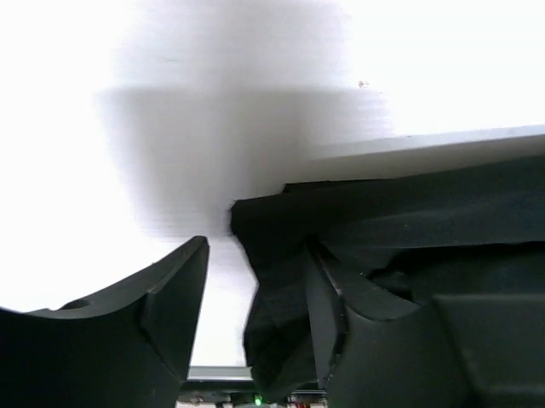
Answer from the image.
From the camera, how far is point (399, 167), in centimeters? The distance between the lens and point (399, 167) is 12.4 centimeters.
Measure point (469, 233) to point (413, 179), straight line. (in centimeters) Measured point to point, point (469, 233) and point (413, 179) are 3.7 centimeters apart.
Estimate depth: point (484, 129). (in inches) The distance between the lens and point (484, 129) is 4.3 inches.
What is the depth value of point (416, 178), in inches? The distance between the lens and point (416, 178) is 4.8 inches.
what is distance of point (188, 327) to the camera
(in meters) The distance between the lens and point (188, 327) is 0.117 meters.
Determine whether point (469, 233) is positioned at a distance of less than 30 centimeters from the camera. Yes
